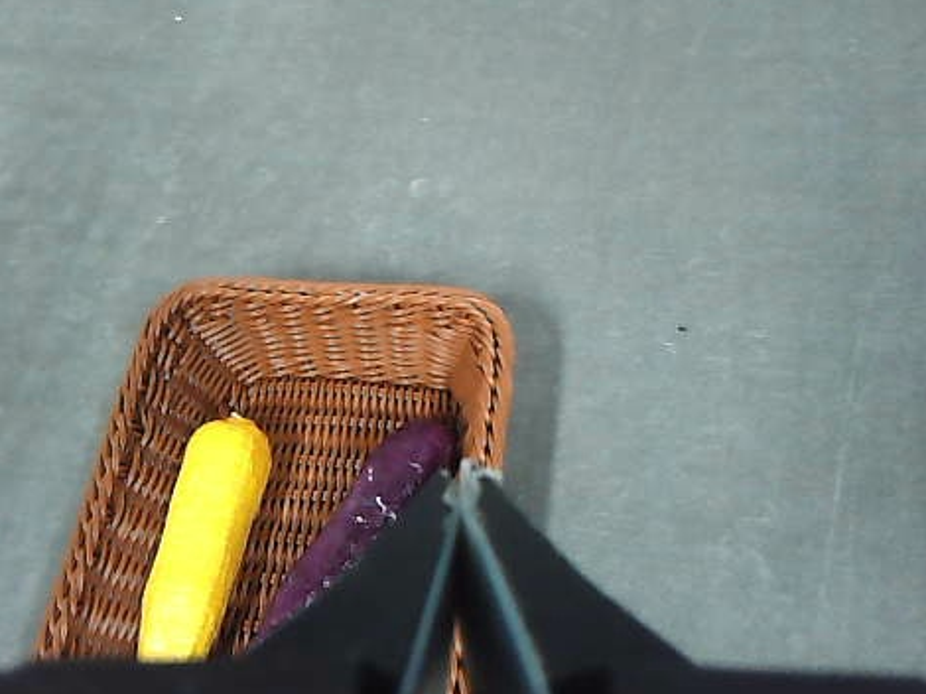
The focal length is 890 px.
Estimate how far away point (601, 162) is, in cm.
56.4
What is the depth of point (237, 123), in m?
0.609
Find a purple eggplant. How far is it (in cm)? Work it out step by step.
Position in the image: (355, 521)
Edge pixels: (269, 606), (446, 422)
Size in pixels = √((446 − 269)² + (606 − 422)²) = 255 px
True size ≈ 11.8 cm
Distance from the camera = focal length × true size / size in pixels = 890 × 11.8 / 255 = 41.2 cm
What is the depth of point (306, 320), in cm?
46.9
